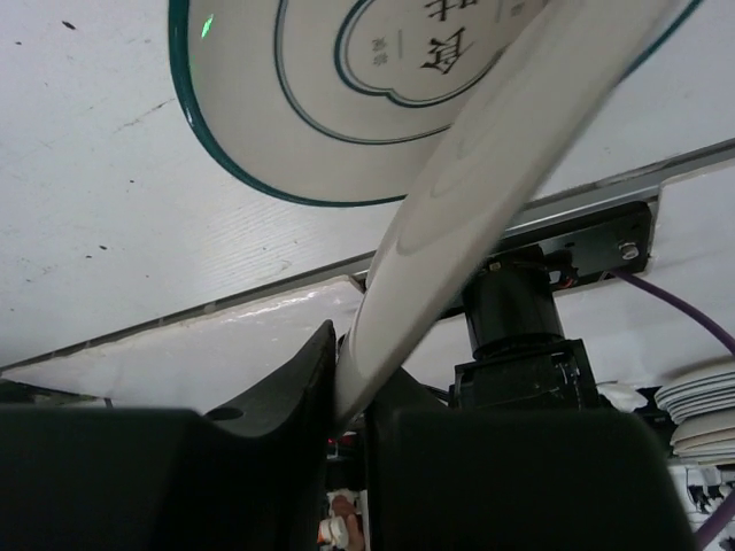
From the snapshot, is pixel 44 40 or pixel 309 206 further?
pixel 309 206

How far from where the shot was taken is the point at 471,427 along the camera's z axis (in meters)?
0.033

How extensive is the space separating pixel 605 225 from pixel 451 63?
17.2 cm

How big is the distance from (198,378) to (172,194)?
1.096 feet

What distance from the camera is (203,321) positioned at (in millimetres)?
381

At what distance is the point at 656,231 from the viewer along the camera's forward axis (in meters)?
0.304

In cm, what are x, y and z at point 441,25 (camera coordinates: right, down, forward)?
(2.6, -9.2, 15.9)

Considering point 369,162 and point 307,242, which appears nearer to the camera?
point 369,162

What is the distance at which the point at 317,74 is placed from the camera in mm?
177

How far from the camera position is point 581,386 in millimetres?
236

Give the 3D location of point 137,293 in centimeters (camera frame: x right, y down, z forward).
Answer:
(-17.5, 0.8, 33.9)

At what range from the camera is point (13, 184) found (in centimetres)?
22.7

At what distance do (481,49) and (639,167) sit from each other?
0.138m

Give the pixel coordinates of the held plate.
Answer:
[482,195]

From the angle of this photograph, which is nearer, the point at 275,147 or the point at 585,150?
the point at 275,147

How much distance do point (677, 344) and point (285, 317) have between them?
1.557 ft

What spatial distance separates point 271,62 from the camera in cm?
17.2

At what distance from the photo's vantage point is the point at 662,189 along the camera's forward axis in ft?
0.860
